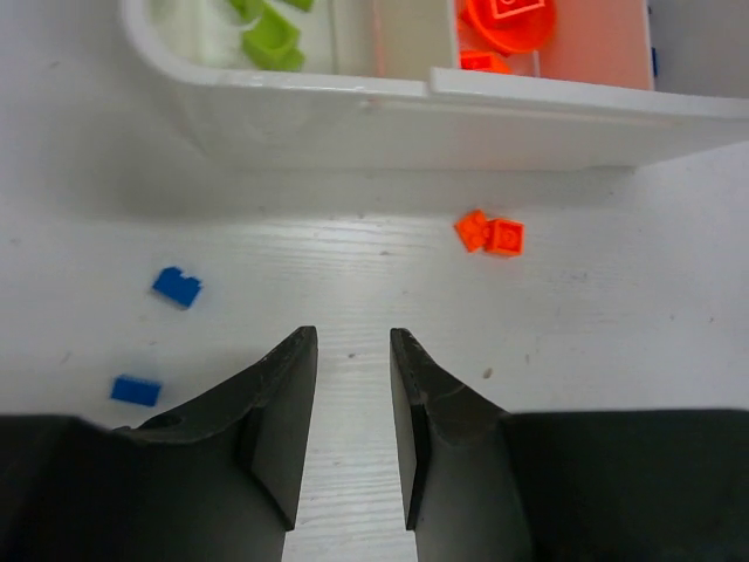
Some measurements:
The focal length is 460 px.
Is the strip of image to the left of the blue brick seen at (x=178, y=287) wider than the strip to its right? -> no
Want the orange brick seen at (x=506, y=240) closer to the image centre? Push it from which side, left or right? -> right
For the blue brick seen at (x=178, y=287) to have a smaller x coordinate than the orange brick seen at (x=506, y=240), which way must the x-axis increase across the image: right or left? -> right
